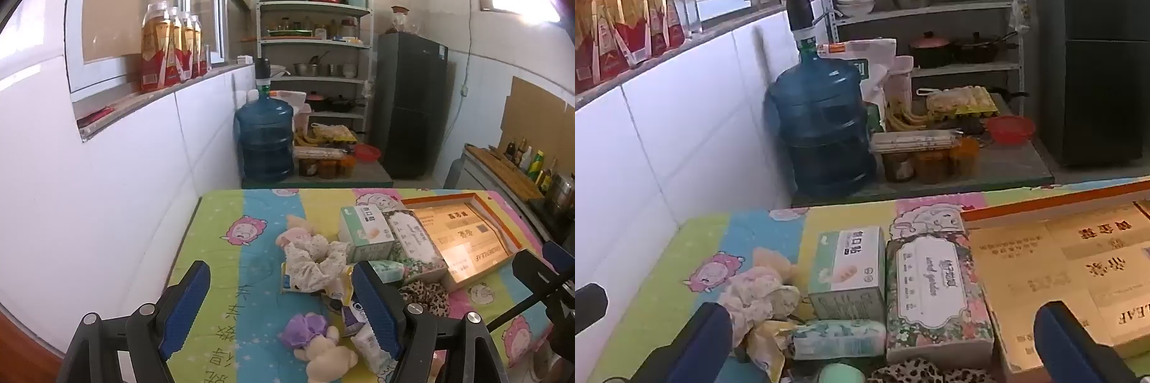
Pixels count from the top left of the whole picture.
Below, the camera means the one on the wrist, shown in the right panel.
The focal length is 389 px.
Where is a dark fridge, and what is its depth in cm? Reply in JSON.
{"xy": [1092, 30], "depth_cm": 166.6}
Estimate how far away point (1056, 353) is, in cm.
9.0
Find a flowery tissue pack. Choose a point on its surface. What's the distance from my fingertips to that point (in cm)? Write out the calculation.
Where the fingertips would meet: at (888, 299), depth ~ 12.9 cm
Flowery tissue pack: at (935, 295), depth ~ 32.2 cm
Ahead = object depth - fingertip depth = 32.2 - 12.9 = 19.3 cm
Right of the fingertips ~ 4.1 cm
Down from the fingertips ~ 5.2 cm
Total distance = sqrt(ahead**2 + right**2 + down**2) = sqrt(19.3**2 + 4.1**2 + 5.2**2) = 20.4 cm
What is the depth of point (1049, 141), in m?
2.225
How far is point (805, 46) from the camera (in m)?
1.026
